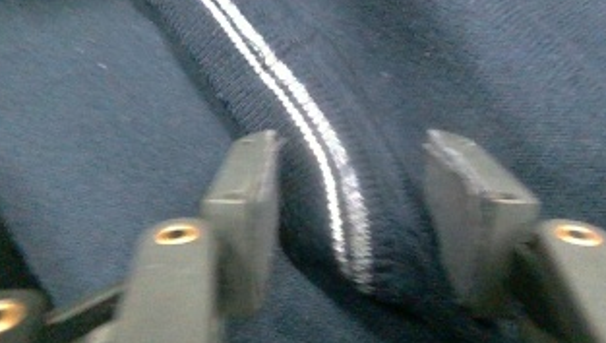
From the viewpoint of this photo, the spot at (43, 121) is 15.2 cm away.
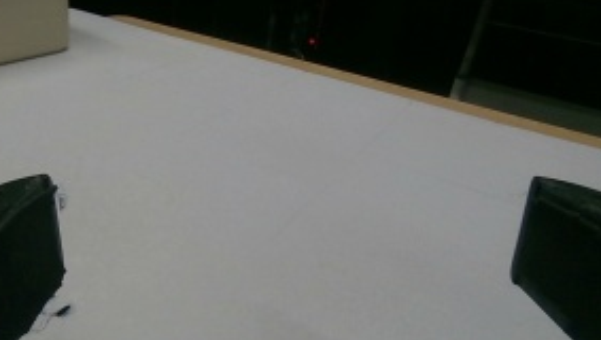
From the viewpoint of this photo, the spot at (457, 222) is 29.4 cm away.
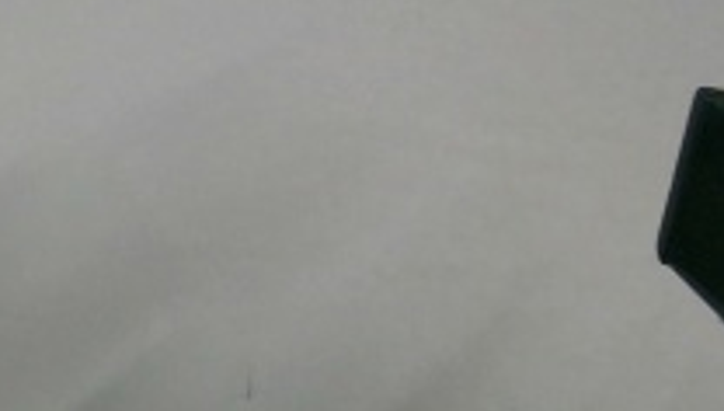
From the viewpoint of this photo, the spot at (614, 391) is 14.5 cm away.
